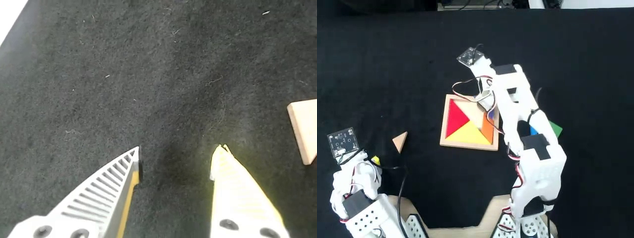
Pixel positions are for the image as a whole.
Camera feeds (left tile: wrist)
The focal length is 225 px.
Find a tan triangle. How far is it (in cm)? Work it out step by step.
Pixel: (304, 129)
Edge pixels: (301, 101), (301, 158)
Span in pixels = 158 - 101 = 57 px
Physical span ≈ 3.2 cm
Depth = focal length * physical span / span in pixels = 225 * 3.2 / 57 = 12.6 cm
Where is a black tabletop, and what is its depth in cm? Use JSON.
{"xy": [149, 59], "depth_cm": 15.2}
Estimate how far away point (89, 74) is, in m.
0.158
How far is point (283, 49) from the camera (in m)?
0.141
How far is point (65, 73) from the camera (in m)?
0.161
